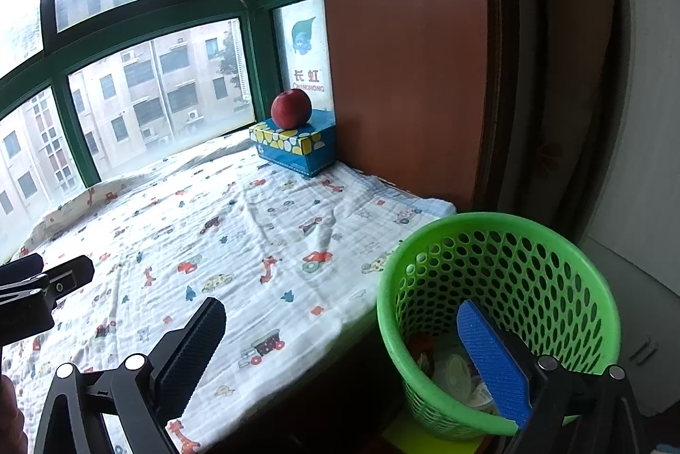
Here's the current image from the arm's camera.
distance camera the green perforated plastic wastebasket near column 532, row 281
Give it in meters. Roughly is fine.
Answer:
0.33 m
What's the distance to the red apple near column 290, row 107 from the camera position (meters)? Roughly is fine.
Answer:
0.55 m
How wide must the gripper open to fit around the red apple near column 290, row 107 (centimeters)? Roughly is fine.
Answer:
9 cm
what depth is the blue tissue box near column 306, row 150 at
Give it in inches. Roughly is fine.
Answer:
21 in
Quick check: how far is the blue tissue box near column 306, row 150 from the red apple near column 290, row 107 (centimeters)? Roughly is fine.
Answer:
10 cm
